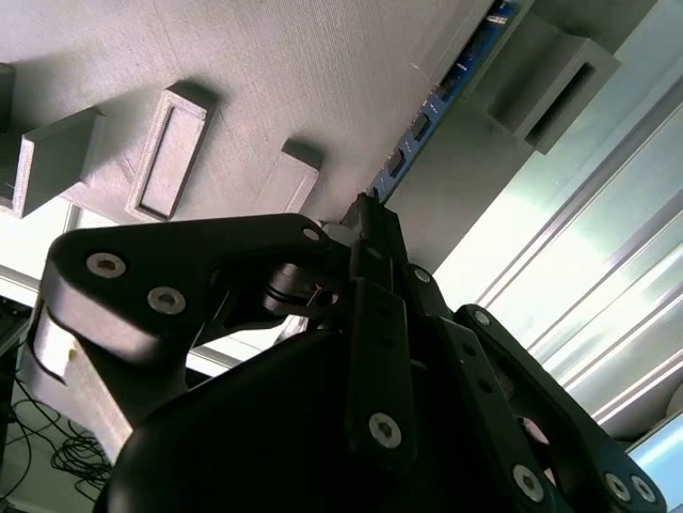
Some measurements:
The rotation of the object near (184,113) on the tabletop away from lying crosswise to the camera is 61°.
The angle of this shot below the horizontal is 59°.
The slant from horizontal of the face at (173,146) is 3°.
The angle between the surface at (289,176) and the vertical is 79°.
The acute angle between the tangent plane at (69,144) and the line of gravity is 2°.
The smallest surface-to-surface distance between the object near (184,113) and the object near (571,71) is 10.6 centimeters.
